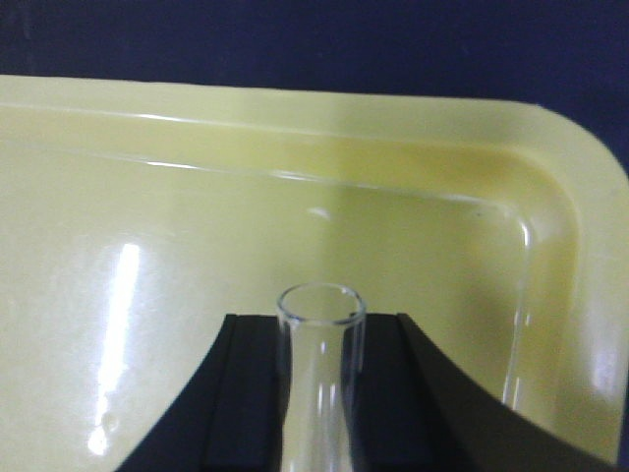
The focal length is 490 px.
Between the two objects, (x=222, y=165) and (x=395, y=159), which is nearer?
(x=395, y=159)

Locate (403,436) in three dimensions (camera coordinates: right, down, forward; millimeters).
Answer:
(15, 36, 82)

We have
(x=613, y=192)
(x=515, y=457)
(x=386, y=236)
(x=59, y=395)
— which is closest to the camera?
(x=515, y=457)

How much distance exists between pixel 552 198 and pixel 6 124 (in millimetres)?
237

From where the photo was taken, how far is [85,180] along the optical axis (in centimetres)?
22.7

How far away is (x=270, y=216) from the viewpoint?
0.623 feet

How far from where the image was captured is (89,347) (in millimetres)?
216

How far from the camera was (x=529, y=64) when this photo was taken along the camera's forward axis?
0.533ft

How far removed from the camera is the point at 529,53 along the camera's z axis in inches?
6.41

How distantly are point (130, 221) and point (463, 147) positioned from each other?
0.15 metres

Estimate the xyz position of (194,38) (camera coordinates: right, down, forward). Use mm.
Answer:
(-53, -80, 215)

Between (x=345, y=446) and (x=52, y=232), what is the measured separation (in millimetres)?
190

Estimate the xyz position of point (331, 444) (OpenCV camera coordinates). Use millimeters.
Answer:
(4, 50, 110)

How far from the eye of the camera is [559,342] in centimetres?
13.3

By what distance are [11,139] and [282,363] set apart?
0.720 ft

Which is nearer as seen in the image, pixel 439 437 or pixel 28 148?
pixel 439 437

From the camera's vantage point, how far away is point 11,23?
0.26 m

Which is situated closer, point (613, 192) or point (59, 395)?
point (613, 192)

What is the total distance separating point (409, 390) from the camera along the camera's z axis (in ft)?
0.30

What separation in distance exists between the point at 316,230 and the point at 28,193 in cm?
15.4

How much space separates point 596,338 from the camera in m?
0.12

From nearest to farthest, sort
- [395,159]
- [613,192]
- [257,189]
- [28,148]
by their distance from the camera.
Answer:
[613,192], [395,159], [257,189], [28,148]

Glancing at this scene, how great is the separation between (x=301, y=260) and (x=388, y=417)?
0.331ft
